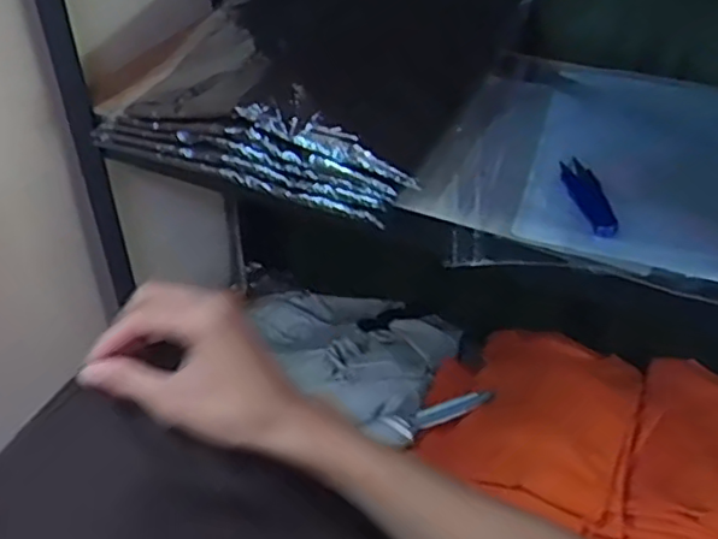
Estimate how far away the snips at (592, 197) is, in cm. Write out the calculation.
Edge pixels: (571, 158), (613, 237)
True size ≈ 6.9 cm
Apparent size = √((613 − 571)² + (237 − 158)²) = 89 px
Focal length ≈ 740 px
Distance from the camera = focal length × true size ÷ apparent size = 740 × 6.9 ÷ 89 = 57.4 cm
